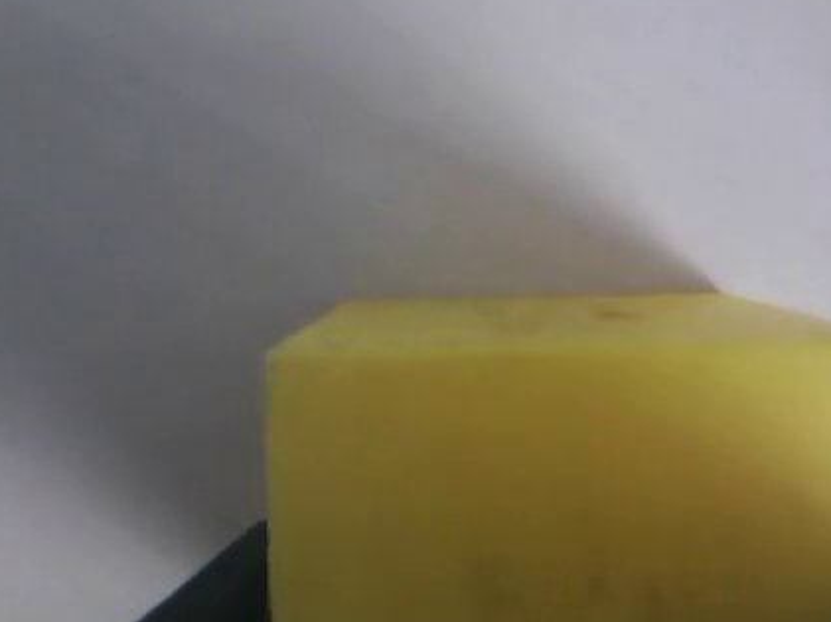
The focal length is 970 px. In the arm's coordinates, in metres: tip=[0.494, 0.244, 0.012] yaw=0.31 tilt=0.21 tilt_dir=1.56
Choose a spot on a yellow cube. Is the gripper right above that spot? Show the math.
Yellow cube: pixel (581, 530)
Where the gripper would land: (566, 588)
Offset right in the image: about -0.001 m
Offset up in the image: about 0.018 m
Image right, in the arm's axes = (cos(yaw), sin(yaw)) = (cos(0.31), sin(0.31)) = (0.952, 0.305)
Image up, in the arm's axes = (-sin(yaw), cos(yaw)) = (-0.305, 0.952)
Move = offset right * image right + offset up * image up = -0.001 * (0.952, 0.305) + 0.018 * (-0.305, 0.952) = (-0.006, 0.017) m
Target = tip + move = (0.494, 0.244) + (-0.006, 0.017) = (0.488, 0.261) m
Distance to move = sqrt((-0.006)^2 + 0.017^2) = 0.018 m
Lined up (within 0.02 m)? 0.018 < 0.02, so yes
